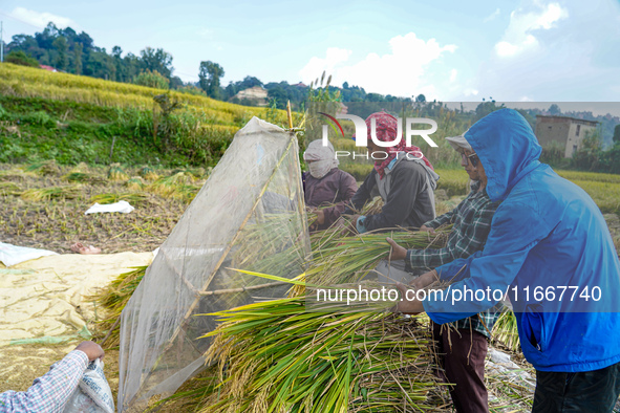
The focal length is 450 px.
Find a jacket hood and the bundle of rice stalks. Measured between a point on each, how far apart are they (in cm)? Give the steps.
Jacket hood: at (504, 150), depth ≈ 177.3 cm
Bundle of rice stalks: at (361, 253), depth ≈ 219.0 cm
Gap across the image ≈ 67.9 cm
Depth gap = 219.0 - 177.3 = 41.7 cm
Straight-line distance = √(gap across the image² + depth gap²) = √(67.9² + 41.7²) = 79.7 cm
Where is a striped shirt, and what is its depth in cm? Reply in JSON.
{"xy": [462, 245], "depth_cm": 190.2}
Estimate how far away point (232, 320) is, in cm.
222.0
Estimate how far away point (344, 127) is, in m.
2.15
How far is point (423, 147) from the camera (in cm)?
203.0
